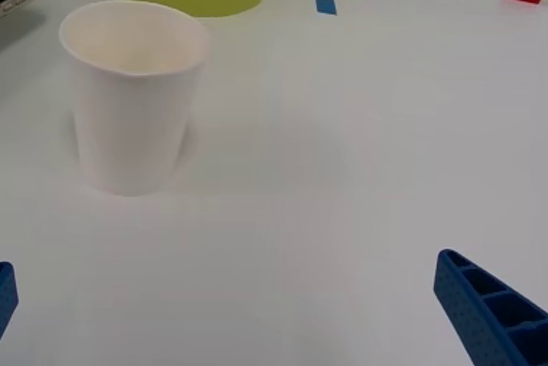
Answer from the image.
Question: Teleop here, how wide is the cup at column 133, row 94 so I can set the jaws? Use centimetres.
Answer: 5.7 centimetres

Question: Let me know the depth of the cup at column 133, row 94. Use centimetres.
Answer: 25.1 centimetres

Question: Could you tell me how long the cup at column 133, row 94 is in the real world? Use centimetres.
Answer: 10.0 centimetres

